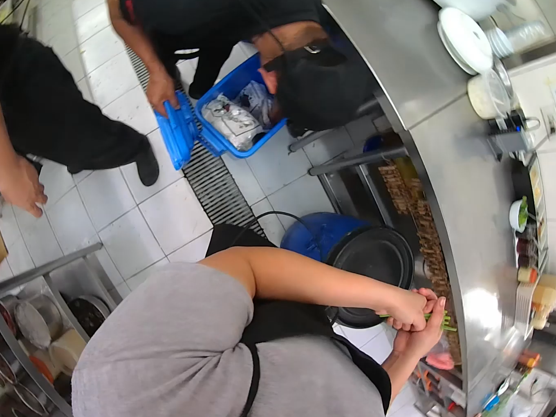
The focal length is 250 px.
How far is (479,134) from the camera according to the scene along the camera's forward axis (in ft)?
1.918

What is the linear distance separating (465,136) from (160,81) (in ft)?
2.973

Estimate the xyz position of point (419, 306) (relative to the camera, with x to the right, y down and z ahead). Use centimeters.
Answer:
(20.0, 14.0, 29.5)

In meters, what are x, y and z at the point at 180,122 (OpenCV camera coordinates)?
(-0.276, -0.240, 0.643)

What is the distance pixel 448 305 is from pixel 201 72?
139.6 cm

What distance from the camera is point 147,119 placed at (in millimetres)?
1155

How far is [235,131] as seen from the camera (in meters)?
0.852

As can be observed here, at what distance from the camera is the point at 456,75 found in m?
0.521

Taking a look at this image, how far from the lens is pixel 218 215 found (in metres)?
1.280

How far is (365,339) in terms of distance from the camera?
1.543 metres

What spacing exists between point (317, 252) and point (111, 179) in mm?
1102

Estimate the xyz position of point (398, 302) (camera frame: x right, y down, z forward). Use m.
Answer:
(0.164, 0.129, 0.299)

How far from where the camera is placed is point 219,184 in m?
1.273

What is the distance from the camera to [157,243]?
3.904ft

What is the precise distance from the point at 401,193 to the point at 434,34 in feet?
1.735

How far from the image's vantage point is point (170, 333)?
14.5cm

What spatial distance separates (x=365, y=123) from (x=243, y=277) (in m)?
1.451
